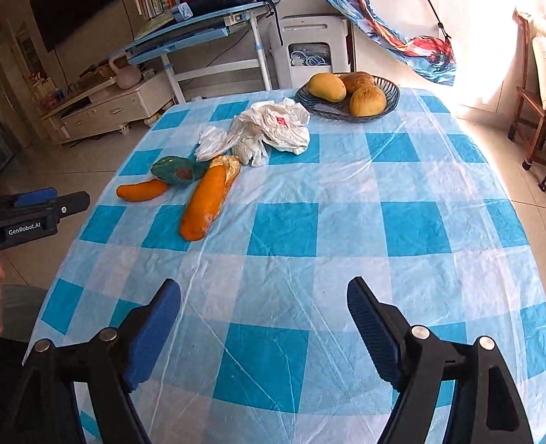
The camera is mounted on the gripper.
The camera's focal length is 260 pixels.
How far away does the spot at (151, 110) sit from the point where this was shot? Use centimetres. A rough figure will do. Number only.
131
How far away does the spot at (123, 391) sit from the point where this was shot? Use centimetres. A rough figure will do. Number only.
5
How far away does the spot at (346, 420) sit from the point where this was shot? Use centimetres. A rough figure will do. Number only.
11
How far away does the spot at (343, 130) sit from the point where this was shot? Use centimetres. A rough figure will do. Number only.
28
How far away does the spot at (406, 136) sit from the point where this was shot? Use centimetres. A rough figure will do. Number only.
26
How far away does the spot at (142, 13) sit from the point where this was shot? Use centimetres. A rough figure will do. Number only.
92
